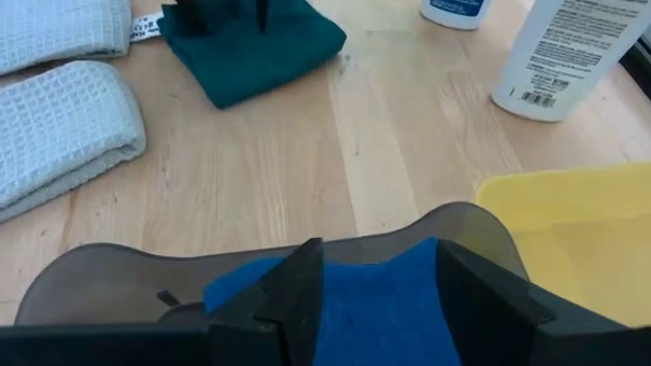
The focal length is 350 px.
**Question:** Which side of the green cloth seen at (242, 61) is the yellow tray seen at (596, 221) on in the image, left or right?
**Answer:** right

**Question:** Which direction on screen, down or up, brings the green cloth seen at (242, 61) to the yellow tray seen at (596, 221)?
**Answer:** down

